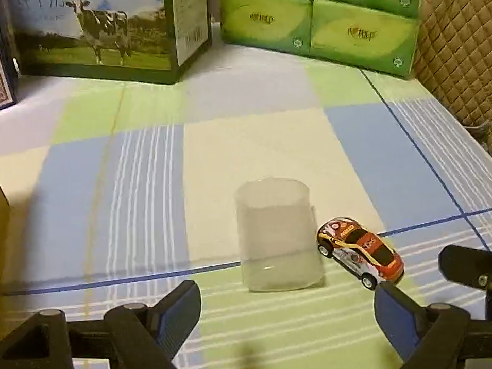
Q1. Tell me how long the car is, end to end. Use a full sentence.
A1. Physically, the car is about 6.4 centimeters in length.

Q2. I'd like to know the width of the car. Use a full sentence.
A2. The car is approximately 2.9 centimeters in width.

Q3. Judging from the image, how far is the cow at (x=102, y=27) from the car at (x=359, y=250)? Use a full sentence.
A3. The distance separating the cow at (x=102, y=27) and the car at (x=359, y=250) is roughly 37.6 centimeters.

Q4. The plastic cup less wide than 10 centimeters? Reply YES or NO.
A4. YES

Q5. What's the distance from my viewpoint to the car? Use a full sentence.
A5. The camera sees the car at a depth of 24.7 centimeters.

